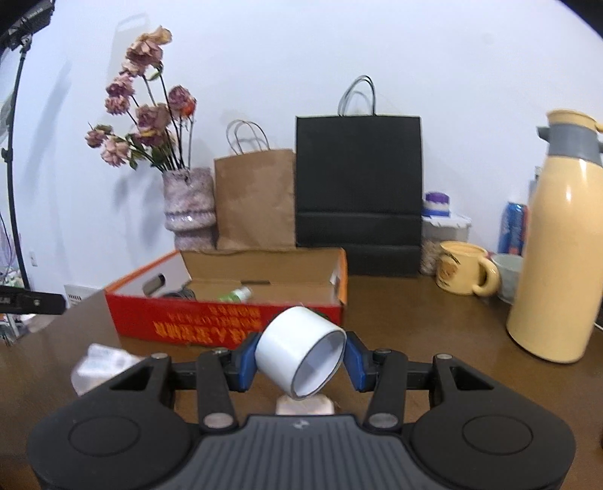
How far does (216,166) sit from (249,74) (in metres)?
0.260

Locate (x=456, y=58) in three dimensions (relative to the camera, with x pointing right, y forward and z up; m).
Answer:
(0.373, 0.455, 0.519)

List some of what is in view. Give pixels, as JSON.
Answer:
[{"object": "tilted white ring", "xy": [300, 352]}]

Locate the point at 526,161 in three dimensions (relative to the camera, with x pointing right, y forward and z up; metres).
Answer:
(0.567, 0.498, 0.281)

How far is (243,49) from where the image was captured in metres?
0.550

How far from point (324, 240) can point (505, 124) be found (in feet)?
1.817

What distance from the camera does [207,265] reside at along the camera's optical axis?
53.8 centimetres

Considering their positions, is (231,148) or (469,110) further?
(231,148)

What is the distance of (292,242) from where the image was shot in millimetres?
622

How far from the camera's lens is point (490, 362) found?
268 millimetres

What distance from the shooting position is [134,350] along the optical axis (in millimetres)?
316

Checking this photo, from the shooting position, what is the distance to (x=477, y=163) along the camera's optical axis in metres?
0.540

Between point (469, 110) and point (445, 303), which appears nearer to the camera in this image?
point (445, 303)

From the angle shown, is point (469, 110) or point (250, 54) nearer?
point (469, 110)

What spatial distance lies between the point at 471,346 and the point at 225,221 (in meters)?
0.582

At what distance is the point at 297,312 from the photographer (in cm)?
12.9

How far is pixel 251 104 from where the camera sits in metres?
0.603

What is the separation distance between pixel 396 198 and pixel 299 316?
45.0 cm
